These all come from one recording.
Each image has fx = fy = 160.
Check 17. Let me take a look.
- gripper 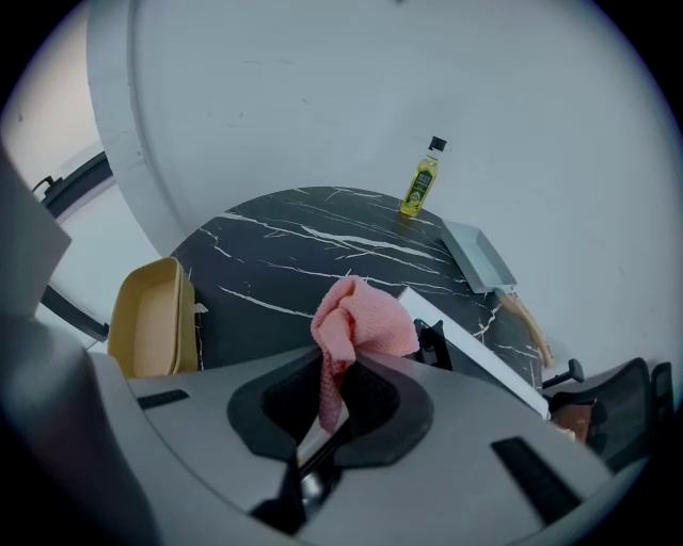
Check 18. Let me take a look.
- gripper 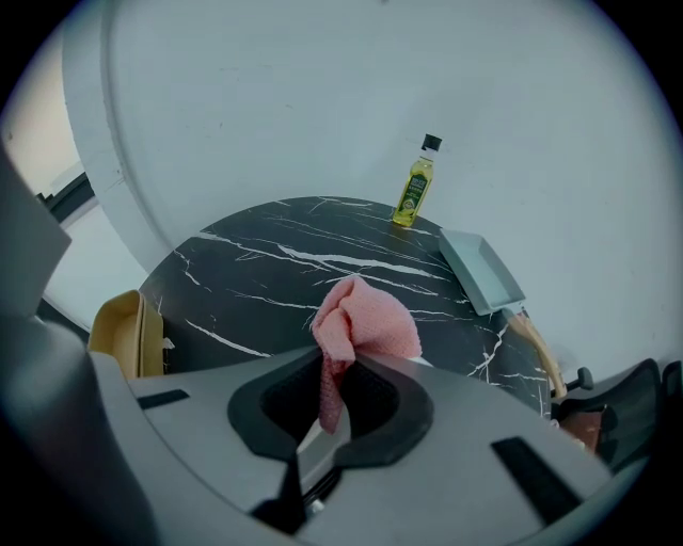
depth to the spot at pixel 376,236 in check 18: 33.0 centimeters
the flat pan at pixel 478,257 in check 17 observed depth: 34.7 centimeters
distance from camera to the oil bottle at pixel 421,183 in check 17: 34.3 centimeters
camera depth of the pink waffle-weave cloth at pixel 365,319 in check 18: 9.9 centimeters
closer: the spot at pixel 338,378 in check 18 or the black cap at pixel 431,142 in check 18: the spot at pixel 338,378 in check 18
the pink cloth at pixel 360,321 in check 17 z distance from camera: 9.8 centimeters
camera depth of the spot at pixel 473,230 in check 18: 52.3 centimeters
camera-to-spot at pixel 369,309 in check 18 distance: 10.0 centimeters
